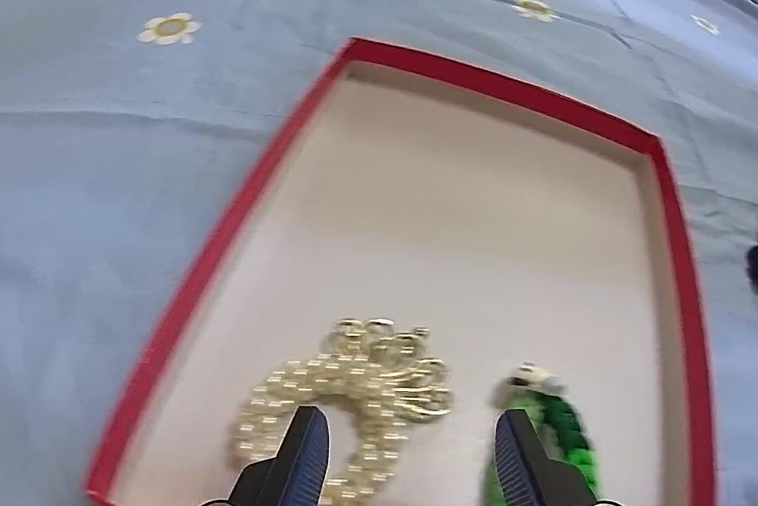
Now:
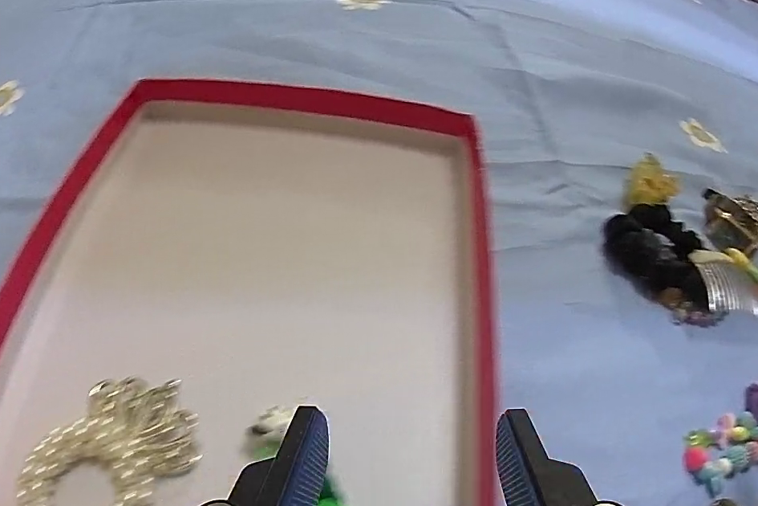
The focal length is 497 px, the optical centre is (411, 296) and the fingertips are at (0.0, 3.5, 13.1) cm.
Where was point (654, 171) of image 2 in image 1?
out of view
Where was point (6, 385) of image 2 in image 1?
[209, 315]
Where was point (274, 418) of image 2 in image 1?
[534, 372]
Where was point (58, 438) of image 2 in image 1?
[300, 371]
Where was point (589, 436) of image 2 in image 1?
[743, 424]
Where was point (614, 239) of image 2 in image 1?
out of view
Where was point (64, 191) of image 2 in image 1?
[286, 132]
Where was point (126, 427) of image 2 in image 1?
[378, 367]
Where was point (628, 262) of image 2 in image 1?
out of view
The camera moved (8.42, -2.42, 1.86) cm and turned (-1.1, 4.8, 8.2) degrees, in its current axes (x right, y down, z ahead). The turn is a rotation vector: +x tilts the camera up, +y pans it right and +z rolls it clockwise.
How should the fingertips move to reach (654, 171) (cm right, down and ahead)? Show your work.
Same point in image 1: out of view, so can't triangulate
Depth ≈ 29.7 cm
Right of the camera ≈ 16.3 cm
Down from the camera ≈ -8.4 cm
From the fingertips = (right, down, depth) - fingertips = (16.3, -8.4, 29.7) - (0.0, 3.5, 13.1) = (16.3, -11.9, 16.6) cm
Is that point where the fingertips would close? no
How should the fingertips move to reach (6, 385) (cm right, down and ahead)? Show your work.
Same point in image 1: (209, 315)
Lens distortion: too large to triangulate
Depth ≈ 16.2 cm
Right of the camera ≈ -17.9 cm
Down from the camera ≈ 3.9 cm
From the fingertips = (right, down, depth) - fingertips = (-17.9, 3.9, 16.2) - (0.0, 3.5, 13.1) = (-17.9, 0.4, 3.1) cm
Is that point where the fingertips would close? no
